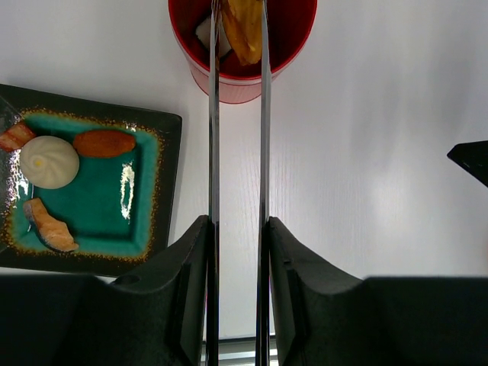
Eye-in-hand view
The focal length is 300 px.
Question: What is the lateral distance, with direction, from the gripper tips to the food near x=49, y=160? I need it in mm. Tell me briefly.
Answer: Roughly 206 millimetres to the left for the food near x=49, y=160.

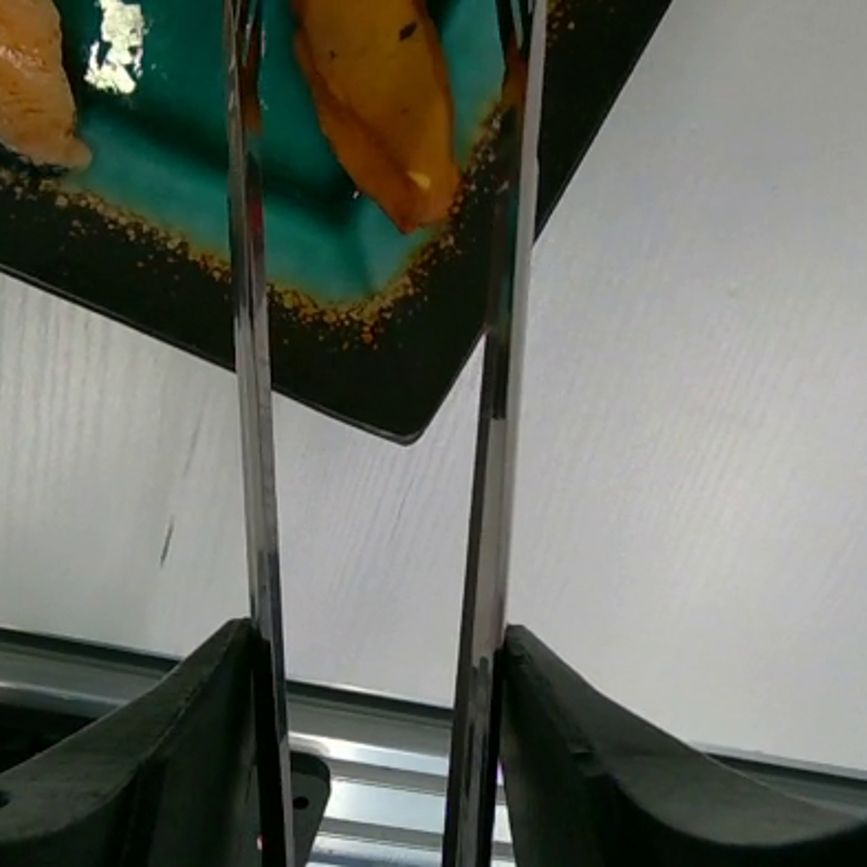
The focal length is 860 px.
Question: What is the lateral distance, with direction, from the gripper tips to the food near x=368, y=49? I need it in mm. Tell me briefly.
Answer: Roughly 4 millimetres to the left for the food near x=368, y=49.

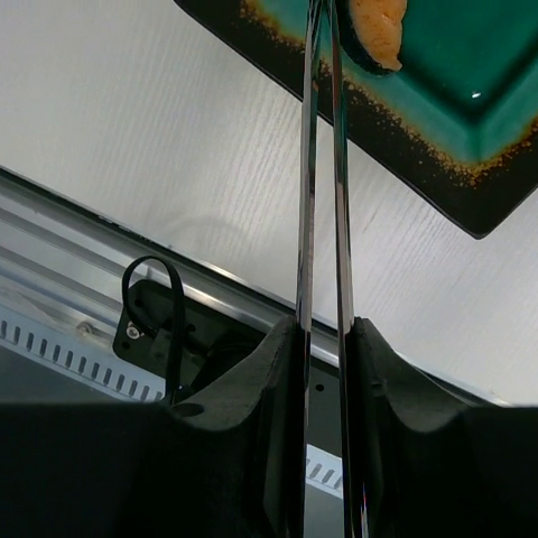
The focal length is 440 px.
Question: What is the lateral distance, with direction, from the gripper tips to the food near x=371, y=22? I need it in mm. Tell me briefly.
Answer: Roughly 18 millimetres to the right for the food near x=371, y=22.

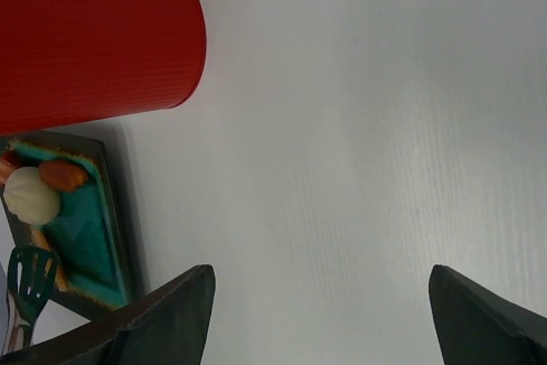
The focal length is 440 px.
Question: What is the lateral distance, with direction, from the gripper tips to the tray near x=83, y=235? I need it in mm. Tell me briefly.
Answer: Roughly 242 millimetres to the left for the tray near x=83, y=235.

